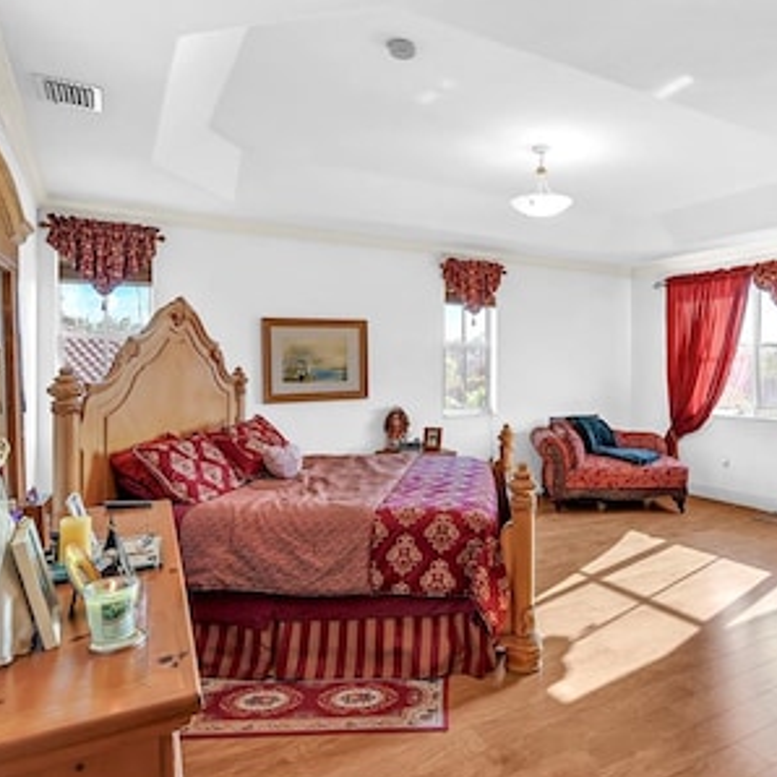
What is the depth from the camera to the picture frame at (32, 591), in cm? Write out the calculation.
Opposite edges: (19, 519), (53, 648)
True size across the line of sight ≈ 24.7 cm
Apparent size = √((53 - 19)² + (648 - 519)²) = 133 px
Focal length ≈ 670 px
Depth = focal length · true size / apparent size = 670 · 24.7 / 133 = 124.4 cm
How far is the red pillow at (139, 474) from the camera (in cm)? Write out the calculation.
Opposite edges: (138, 443), (150, 500)
True size across the line of sight ≈ 26.3 cm
Apparent size = √((150 - 138)² + (500 - 443)²) = 58 px
Depth = focal length · true size / apparent size = 670 · 26.3 / 58 = 303.8 cm
